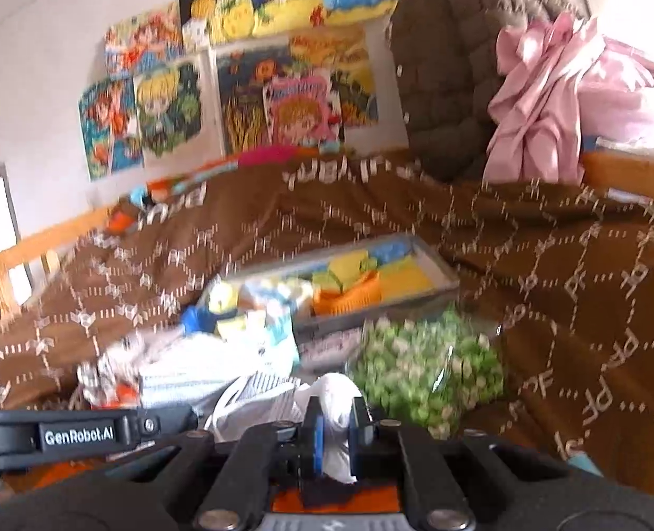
Work out how far the spot at pixel (275, 268) is from the camera's viewpoint. Use cm. Answer: 68.8 cm
Of the spot at pixel (78, 256) and the spot at pixel (66, 339), which one is farther from the camera? Answer: the spot at pixel (78, 256)
Guess how far the spot at pixel (536, 104) is from the lens. Use cm. Answer: 55.2 cm
